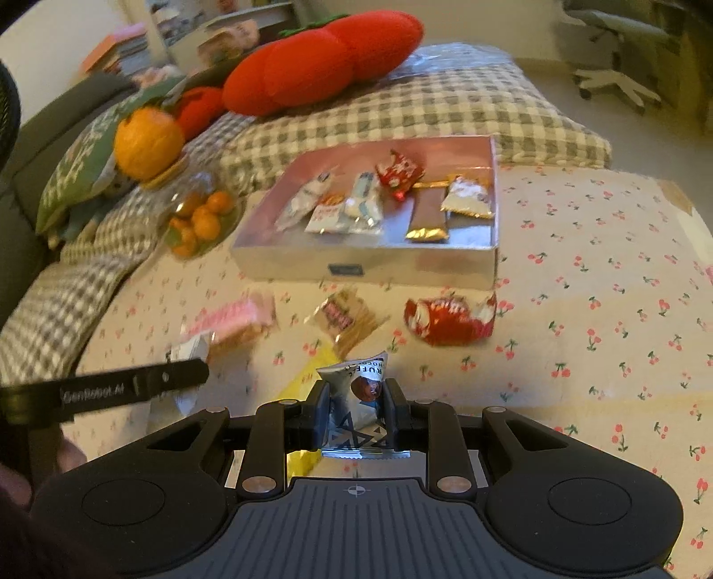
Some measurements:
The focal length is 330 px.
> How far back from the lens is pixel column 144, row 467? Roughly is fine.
~0.05 meters.
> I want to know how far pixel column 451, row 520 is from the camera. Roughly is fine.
~0.05 meters.
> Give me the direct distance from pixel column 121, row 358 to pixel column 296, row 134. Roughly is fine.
~0.39 meters.
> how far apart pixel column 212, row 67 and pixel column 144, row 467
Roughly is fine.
~1.11 meters.
